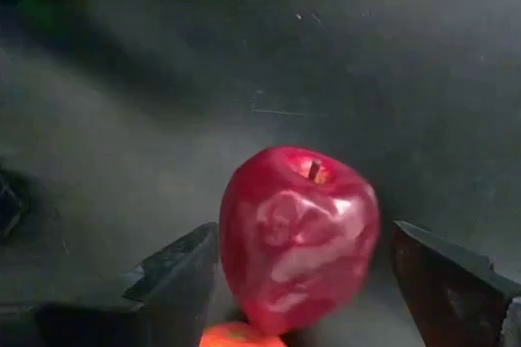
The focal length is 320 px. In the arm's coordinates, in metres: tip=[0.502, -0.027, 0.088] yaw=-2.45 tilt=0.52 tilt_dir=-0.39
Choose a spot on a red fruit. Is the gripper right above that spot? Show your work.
Red fruit: at (299, 213)
Going straight down, the gripper lands at: (316, 231)
Gap right in the image ≈ -0.006 m
Gap up in the image ≈ 0.007 m
Image right, in the arm's axes = (cos(yaw), sin(yaw)) = (cos(-2.45), sin(-2.45)) = (-0.770, -0.638)
Image up, in the arm's axes = (-sin(yaw), cos(yaw)) = (0.638, -0.770)
Move = gap right × image right + gap up × image up = -0.006 × (-0.770, -0.638) + 0.007 × (0.638, -0.770) = (0.009, -0.002) m
Target = tip + move = (0.502, -0.027) + (0.009, -0.002) = (0.511, -0.029) m
Distance to move = √(0.009² + (-0.002)²) = 0.009 m
Lined up (within 0.02 m)? 0.009 < 0.02, so yes
